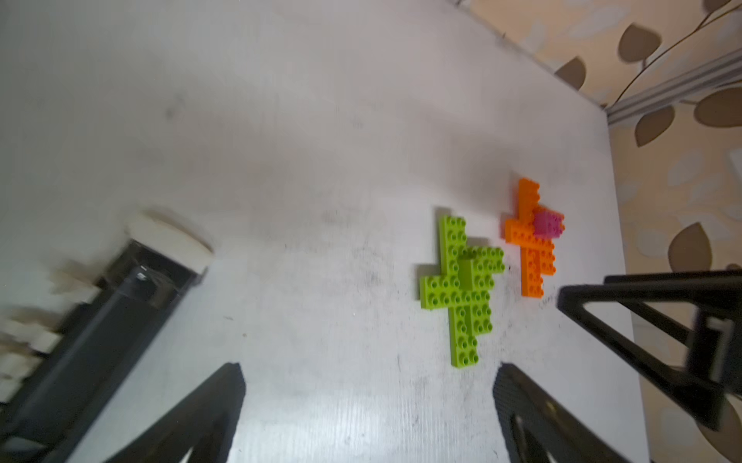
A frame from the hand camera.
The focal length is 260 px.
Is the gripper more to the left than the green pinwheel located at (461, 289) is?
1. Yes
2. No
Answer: 1
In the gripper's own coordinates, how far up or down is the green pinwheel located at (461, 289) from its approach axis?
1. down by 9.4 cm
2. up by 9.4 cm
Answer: 1
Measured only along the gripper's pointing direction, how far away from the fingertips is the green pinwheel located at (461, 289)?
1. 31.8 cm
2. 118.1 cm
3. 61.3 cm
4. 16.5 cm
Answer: 4
